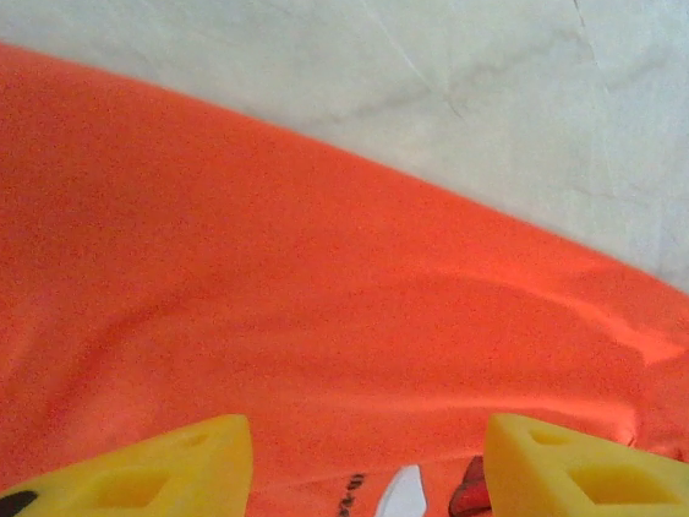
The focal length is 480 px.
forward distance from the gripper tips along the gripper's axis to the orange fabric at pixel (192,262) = 4.9 centimeters
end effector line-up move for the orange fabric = left by 4.7 centimeters, then up by 1.4 centimeters
